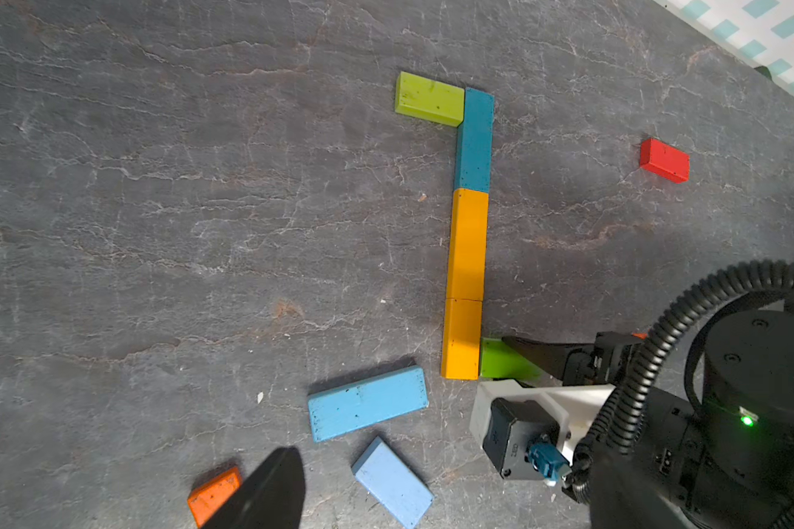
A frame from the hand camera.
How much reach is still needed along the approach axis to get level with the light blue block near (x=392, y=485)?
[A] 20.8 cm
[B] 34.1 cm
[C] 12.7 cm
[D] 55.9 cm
C

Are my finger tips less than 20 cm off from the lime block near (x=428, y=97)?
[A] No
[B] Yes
A

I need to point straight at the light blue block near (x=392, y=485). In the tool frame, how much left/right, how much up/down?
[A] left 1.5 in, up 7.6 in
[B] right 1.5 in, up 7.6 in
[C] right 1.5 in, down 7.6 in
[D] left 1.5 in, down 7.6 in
D

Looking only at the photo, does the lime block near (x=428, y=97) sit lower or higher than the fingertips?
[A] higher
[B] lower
A

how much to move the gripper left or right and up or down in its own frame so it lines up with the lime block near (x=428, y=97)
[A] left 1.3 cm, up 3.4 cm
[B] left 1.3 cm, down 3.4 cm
A

